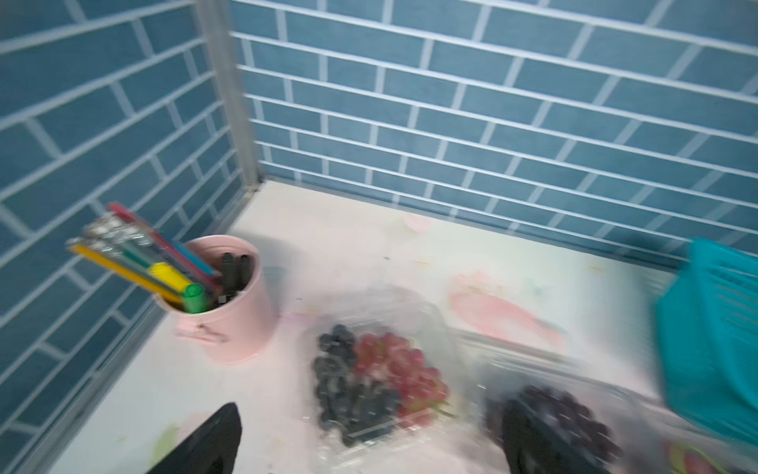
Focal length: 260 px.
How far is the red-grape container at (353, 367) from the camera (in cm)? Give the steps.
Physical size ≈ 20.1 cm
Opposite edges: (303, 389), (462, 366)
Apparent size = sqrt((462 - 303)^2 + (389 - 366)^2) = 161 px
Distance from the camera = focal length * physical size / apparent size = 260 * 20.1 / 161 = 32.5 cm
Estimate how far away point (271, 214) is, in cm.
47.9
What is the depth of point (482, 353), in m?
0.362
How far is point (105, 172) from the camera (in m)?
0.316
